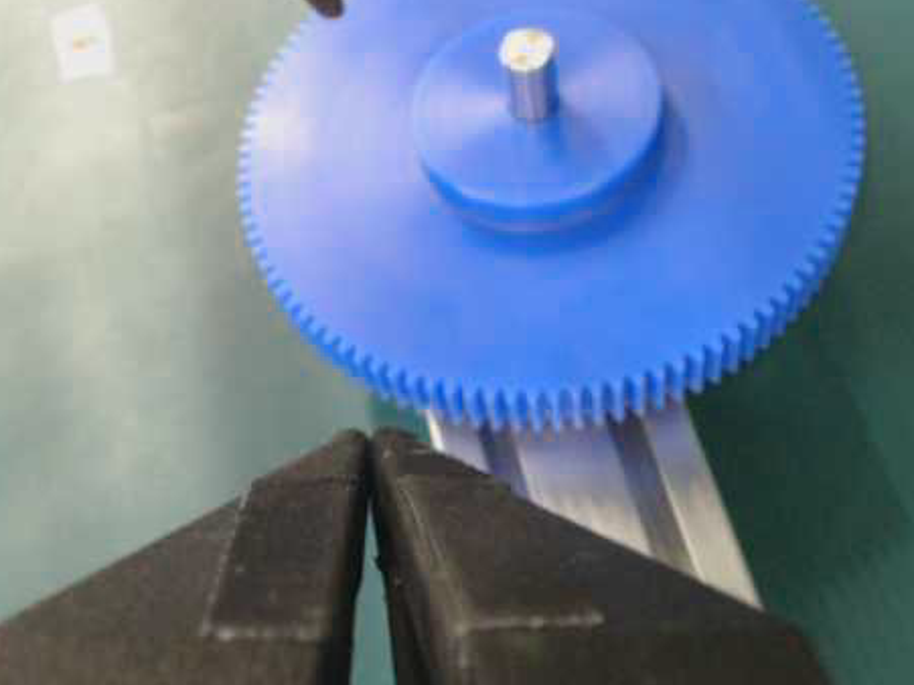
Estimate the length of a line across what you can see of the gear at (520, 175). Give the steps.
Actual span ≈ 13.7 cm
Edge pixels: (240, 175), (860, 175)
Span in pixels = 860 - 240 = 620 px
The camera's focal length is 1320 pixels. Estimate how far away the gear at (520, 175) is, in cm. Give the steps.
Distance from the camera = focal length × actual span / span in pixels = 1320 × 13.7 / 620 = 29.2 cm
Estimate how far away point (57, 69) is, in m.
0.428
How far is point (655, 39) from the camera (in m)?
0.302
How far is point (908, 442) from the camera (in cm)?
31.2
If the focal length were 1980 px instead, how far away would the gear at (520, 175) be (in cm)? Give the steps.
Distance from the camera = focal length × actual span / span in pixels = 1980 × 13.7 / 620 = 43.8 cm
